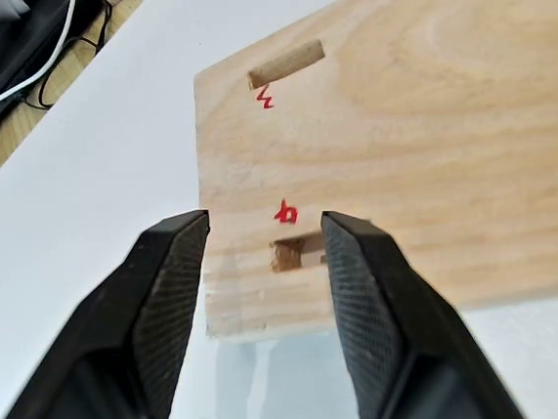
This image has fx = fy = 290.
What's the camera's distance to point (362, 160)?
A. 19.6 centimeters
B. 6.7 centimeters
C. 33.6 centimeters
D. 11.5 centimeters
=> D
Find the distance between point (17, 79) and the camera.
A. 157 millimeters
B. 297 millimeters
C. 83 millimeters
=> B
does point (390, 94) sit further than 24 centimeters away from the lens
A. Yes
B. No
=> B
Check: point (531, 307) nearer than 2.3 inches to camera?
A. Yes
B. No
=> B
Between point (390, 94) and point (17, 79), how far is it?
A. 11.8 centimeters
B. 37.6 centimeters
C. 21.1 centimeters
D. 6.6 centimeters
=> B
